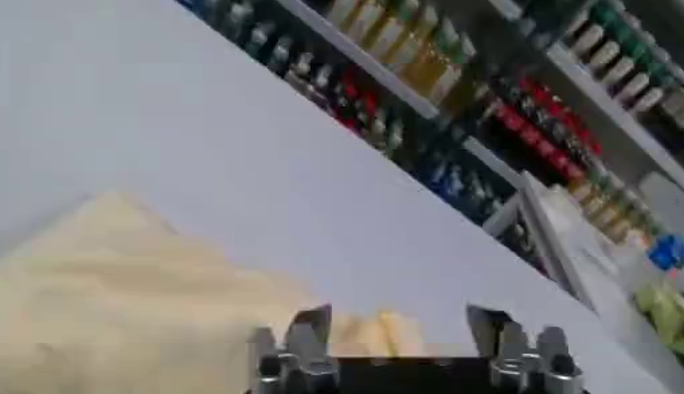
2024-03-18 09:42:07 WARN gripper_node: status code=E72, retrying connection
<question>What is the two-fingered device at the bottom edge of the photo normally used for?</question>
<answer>It is a gripper, used for grasping and picking things up.</answer>
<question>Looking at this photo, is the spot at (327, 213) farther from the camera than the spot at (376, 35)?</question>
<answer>no</answer>
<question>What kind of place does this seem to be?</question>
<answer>It looks like a shop, with shelves full of bottles behind a white surface.</answer>
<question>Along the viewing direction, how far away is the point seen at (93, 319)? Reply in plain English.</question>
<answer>I'd estimate 8.4in.</answer>
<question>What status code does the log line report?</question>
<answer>E72</answer>
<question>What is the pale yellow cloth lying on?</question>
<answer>a white surface</answer>
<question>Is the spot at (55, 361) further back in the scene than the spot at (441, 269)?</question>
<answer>no</answer>
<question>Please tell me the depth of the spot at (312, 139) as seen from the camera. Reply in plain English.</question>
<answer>20.3in, roughly.</answer>
